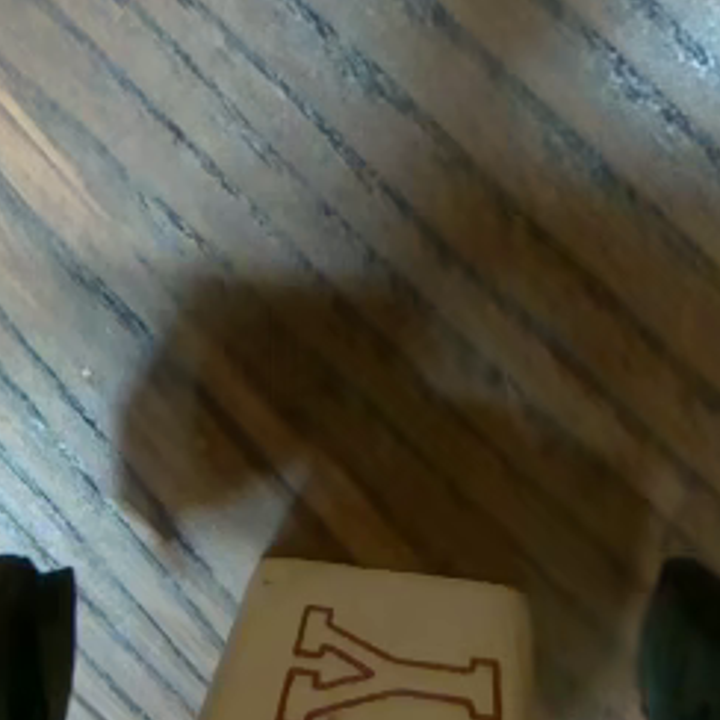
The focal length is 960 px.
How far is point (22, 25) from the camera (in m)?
0.092
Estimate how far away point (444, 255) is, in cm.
9.3
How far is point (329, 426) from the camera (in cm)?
10.0
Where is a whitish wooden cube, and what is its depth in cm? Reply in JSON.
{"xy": [373, 686], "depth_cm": 8.6}
